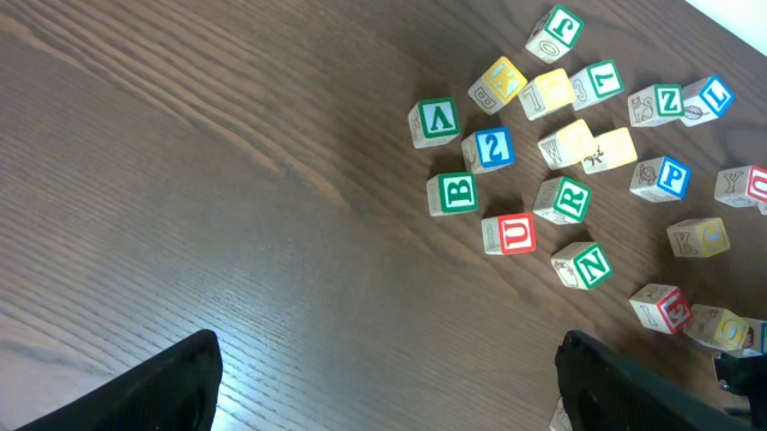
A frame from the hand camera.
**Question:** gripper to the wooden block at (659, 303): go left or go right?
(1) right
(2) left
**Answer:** (1)

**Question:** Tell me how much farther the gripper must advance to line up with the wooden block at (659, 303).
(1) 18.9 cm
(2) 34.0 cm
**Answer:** (1)

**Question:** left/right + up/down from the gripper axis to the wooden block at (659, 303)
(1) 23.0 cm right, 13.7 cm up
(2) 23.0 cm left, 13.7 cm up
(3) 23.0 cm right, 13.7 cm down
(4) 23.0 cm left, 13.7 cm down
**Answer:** (3)

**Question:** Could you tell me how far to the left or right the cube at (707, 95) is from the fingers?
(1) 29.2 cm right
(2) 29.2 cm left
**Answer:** (1)

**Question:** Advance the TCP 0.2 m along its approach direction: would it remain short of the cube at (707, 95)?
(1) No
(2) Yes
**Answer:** (2)

